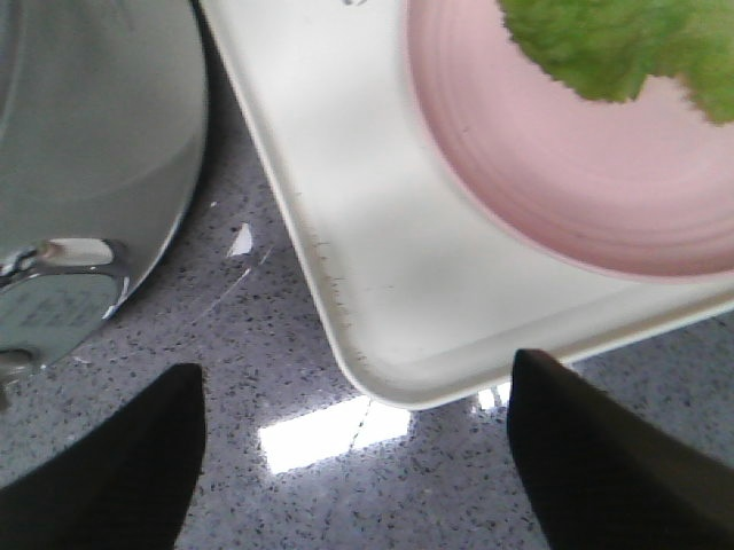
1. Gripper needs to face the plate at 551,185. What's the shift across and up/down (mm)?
Right 89 mm, up 7 mm.
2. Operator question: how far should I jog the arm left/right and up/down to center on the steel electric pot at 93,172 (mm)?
Left 83 mm, up 28 mm.
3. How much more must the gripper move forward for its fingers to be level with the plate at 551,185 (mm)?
142 mm.
